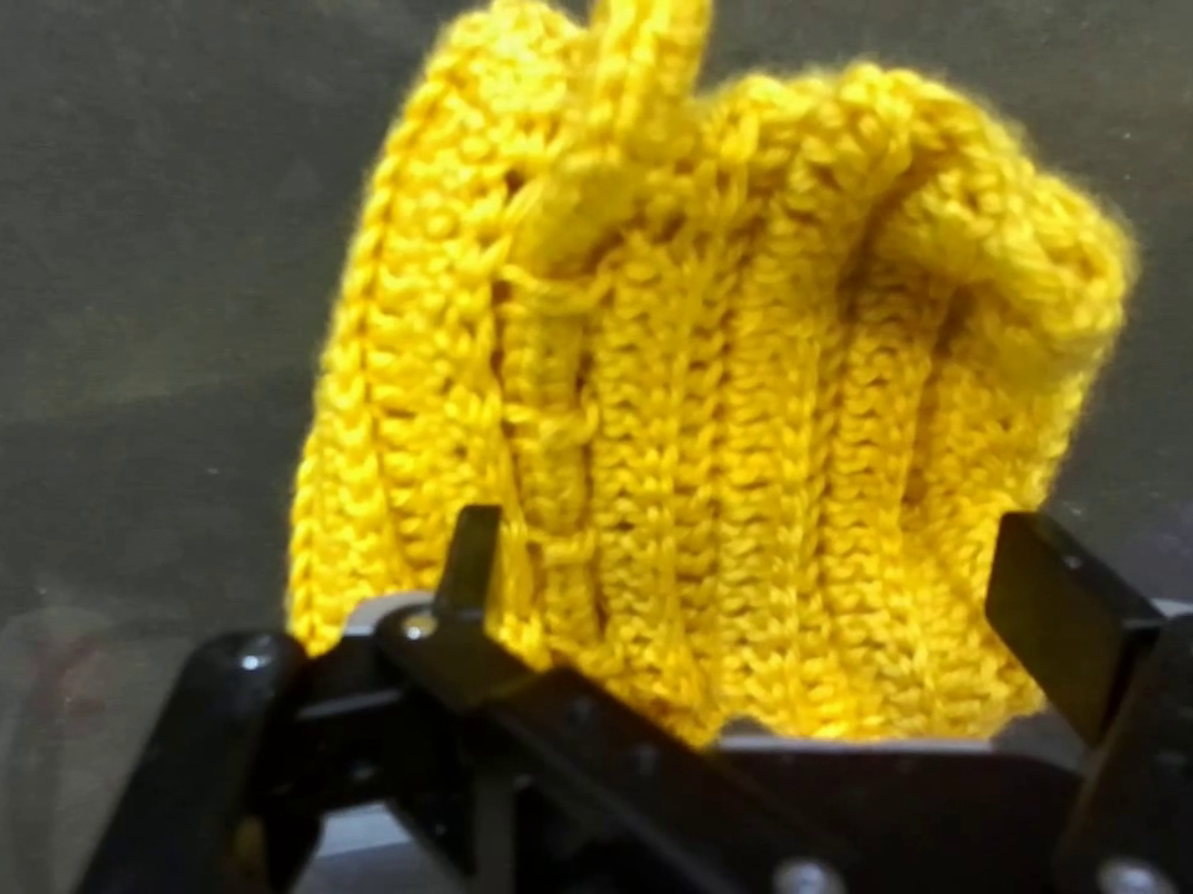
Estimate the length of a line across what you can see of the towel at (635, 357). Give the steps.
Physical size ≈ 13.6 cm
Endpoints: (342, 293), (1064, 453)
Apparent size = √((1064 - 342)² + (453 - 293)²) = 740 px
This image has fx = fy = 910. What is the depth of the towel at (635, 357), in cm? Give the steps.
Distance = focal length · physical size / apparent size = 910 · 13.6 / 740 = 16.7 cm
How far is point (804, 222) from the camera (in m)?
0.149
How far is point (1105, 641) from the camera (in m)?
0.128
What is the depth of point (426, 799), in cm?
11.4
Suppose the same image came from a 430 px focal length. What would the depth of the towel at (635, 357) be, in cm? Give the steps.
Distance = focal length · physical size / apparent size = 430 · 13.6 / 740 = 7.9 cm
